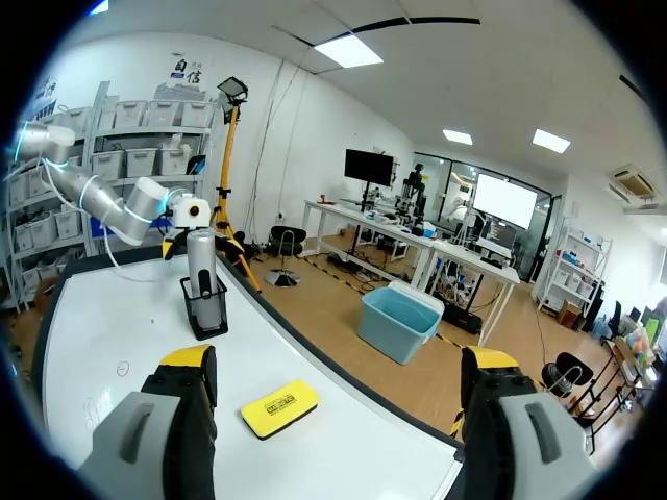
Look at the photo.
Which has more distance from the camera: point (323,98) or the eraser near (279,407)?
point (323,98)
Which has more distance from the camera: point (231,153) or point (491,170)?
point (491,170)
Which has more distance from the camera: point (322,110) or point (204,124)?
point (322,110)
How far is point (456,202) from me, looking through this camera?
8.4 feet
